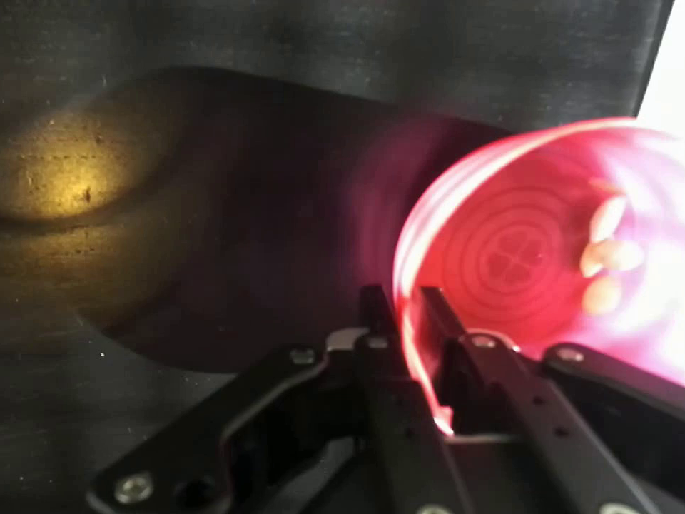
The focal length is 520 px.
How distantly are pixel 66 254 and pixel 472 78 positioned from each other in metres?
0.160

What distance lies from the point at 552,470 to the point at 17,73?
18.2cm

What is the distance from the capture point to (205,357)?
21.2cm

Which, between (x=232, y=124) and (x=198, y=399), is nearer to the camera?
(x=232, y=124)

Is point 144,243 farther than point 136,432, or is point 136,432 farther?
point 136,432

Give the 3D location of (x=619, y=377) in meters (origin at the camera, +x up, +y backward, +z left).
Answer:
(-0.026, -0.116, -0.059)

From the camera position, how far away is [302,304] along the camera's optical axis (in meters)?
0.211

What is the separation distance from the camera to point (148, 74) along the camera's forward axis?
0.556ft

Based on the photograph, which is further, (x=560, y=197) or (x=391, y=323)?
(x=560, y=197)

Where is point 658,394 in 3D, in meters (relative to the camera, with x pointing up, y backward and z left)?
(-0.028, -0.110, -0.064)

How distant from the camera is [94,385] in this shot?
0.207 m

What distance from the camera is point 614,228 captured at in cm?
20.4

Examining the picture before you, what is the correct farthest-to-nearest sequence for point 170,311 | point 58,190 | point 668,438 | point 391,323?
1. point 170,311
2. point 58,190
3. point 391,323
4. point 668,438

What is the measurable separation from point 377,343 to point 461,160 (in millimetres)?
99

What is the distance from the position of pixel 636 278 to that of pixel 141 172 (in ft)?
0.620

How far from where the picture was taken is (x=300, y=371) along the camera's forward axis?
4.49 inches

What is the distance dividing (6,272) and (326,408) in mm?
138

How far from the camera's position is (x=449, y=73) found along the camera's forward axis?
18.8 centimetres

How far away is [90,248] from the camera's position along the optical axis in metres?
0.187

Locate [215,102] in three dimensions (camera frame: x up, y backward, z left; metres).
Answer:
(0.053, -0.177, 0.044)

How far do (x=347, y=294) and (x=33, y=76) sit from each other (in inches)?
5.30

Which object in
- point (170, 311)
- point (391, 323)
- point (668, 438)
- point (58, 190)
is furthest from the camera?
point (170, 311)

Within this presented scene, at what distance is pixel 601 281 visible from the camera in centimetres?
21.4
